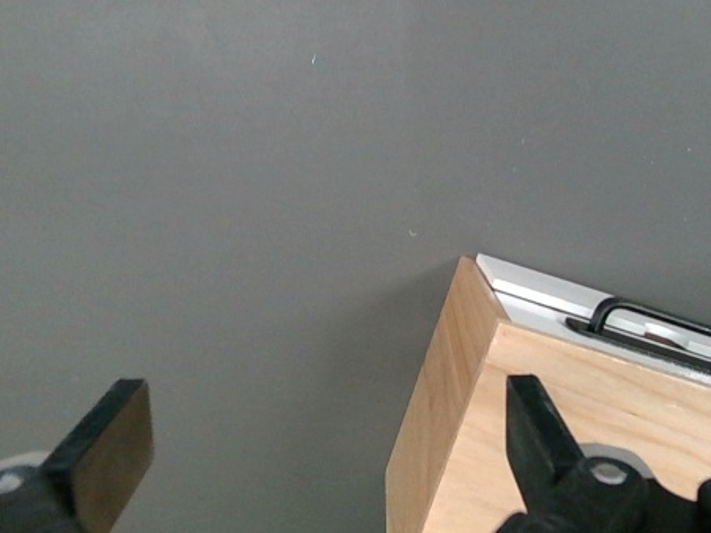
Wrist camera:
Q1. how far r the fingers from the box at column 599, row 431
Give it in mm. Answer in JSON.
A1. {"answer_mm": 343}

